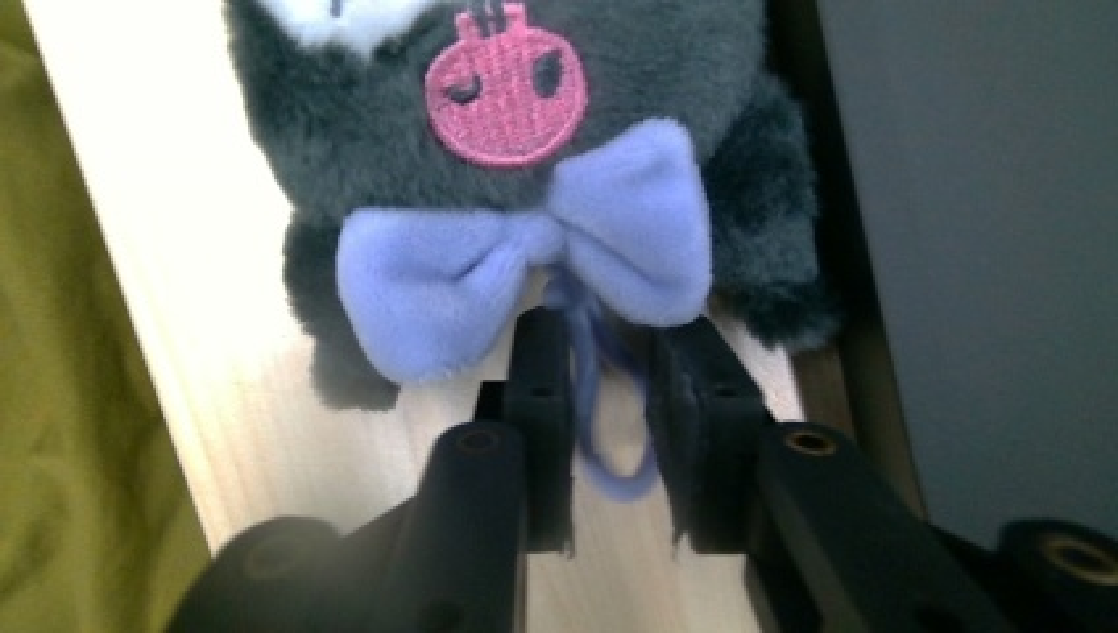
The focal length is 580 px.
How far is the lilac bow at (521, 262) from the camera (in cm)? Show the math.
Physical size ≈ 5.0 cm
Endpoints: (349, 312), (704, 210)
Apparent size = √((704 − 349)² + (312 − 210)²) = 369 px
Distance from the camera = focal length × physical size ÷ apparent size = 580 × 5.0 ÷ 369 = 7.9 cm
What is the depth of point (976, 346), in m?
0.105
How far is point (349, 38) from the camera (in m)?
0.066
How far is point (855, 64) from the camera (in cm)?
9.8
